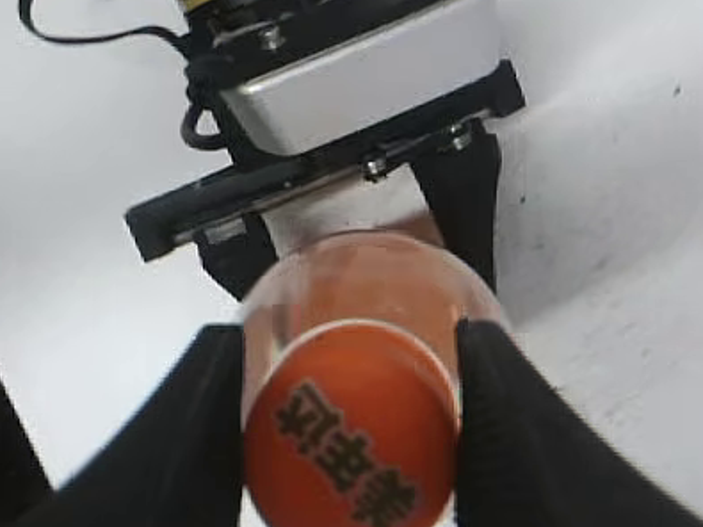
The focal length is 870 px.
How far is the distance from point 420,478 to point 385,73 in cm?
12.7

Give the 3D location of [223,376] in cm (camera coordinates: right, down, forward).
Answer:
(-1.5, 1.3, 10.3)

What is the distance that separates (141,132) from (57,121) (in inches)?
1.43

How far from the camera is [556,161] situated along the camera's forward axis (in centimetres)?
34.1

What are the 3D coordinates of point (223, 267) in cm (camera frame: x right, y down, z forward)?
(-4.2, 0.1, 29.0)

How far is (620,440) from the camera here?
34.5cm

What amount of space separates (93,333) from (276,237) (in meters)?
0.09

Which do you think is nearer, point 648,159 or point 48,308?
point 648,159

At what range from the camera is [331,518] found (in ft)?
0.36

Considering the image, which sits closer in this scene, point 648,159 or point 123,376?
point 648,159

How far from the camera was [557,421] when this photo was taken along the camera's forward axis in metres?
0.09

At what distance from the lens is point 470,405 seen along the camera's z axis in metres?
0.10

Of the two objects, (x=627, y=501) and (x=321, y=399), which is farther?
(x=321, y=399)

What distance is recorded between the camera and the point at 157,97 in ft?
1.18

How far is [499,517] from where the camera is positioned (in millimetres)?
92

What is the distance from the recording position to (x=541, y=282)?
1.132 feet

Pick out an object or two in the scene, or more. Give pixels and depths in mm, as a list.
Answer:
- cap [349, 465]: 109 mm

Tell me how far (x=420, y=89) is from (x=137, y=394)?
20.6cm
